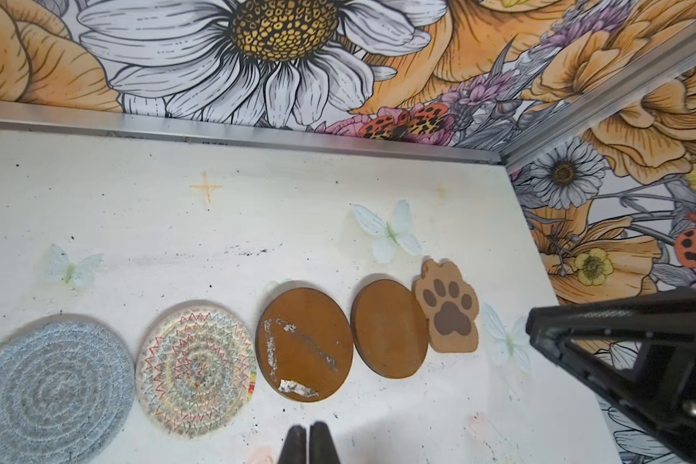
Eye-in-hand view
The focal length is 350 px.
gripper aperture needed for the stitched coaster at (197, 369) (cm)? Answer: About 10.2 centimetres.
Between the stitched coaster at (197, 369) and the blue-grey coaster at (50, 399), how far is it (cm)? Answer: About 10.7 centimetres.
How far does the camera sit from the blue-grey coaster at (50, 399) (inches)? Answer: About 10.3 inches.
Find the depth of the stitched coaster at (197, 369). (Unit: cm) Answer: About 31.1 centimetres.
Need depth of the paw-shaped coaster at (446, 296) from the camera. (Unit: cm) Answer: About 48.0 centimetres.
